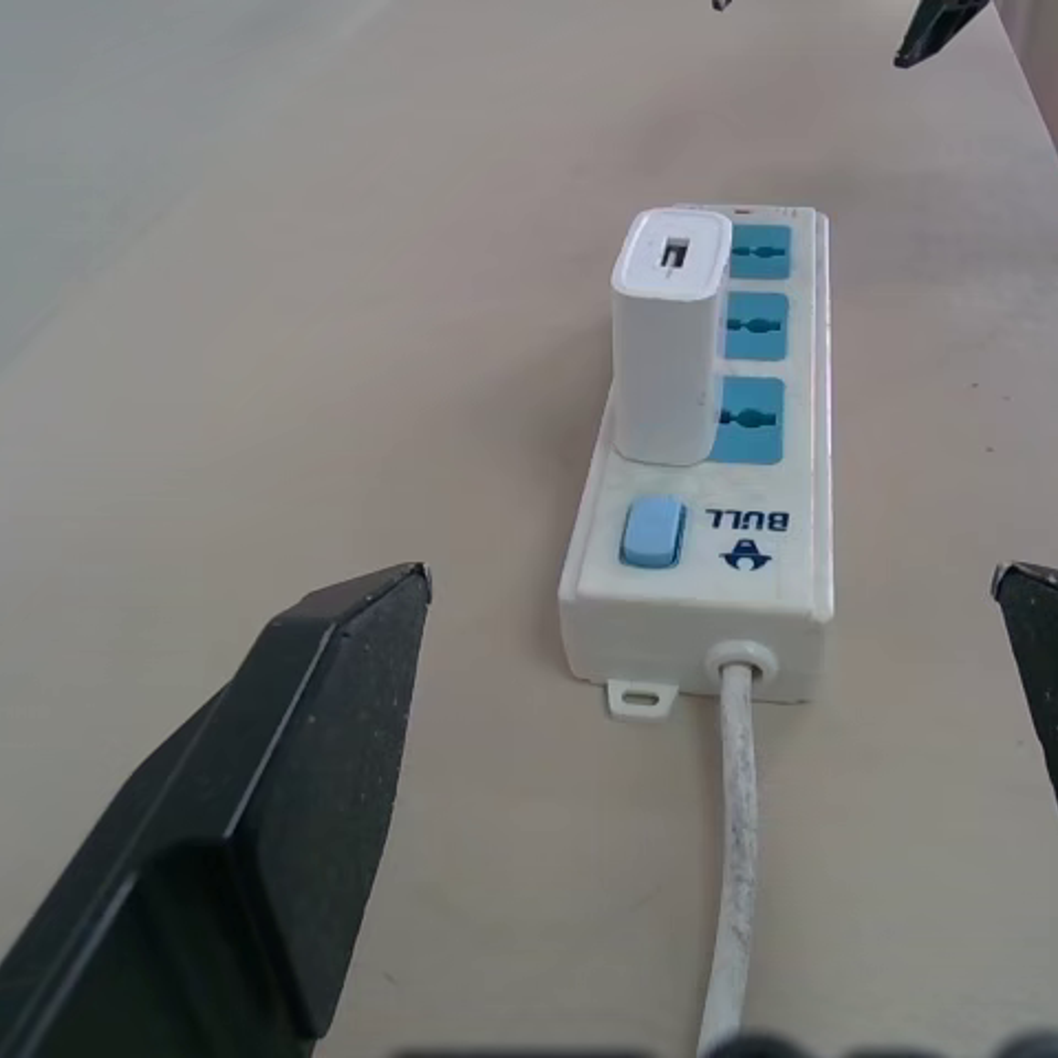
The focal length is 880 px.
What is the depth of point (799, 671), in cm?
18.3
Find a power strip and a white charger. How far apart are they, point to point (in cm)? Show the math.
Power strip: at (657, 611), depth ~ 17.6 cm
White charger: at (673, 265), depth ~ 17.6 cm
Offset across the image ~ 7.0 cm
Depth offset = 17.6 - 17.6 = 0.0 cm
Total distance = sqrt(offset across the image**2 + depth offset**2) = sqrt(7.0**2 + 0.0**2) = 7.0 cm
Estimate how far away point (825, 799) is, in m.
0.177
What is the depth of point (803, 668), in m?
0.183
